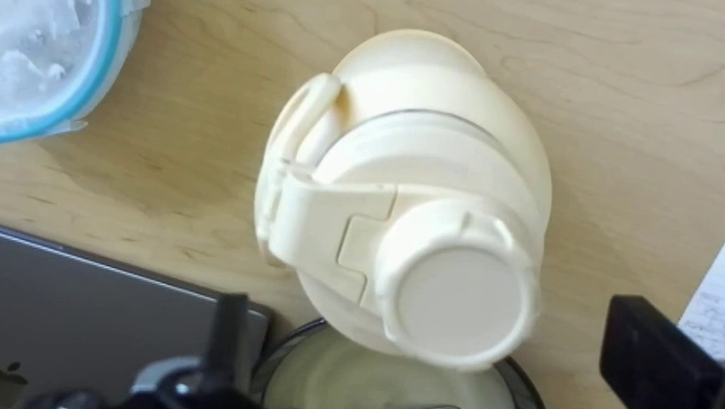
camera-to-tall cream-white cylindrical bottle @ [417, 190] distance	0.171 m
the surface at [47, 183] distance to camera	0.431 m
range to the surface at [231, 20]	0.396 m
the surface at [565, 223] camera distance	0.426 m
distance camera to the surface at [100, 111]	0.415 m
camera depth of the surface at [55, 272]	0.433 m
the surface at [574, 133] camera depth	0.408 m
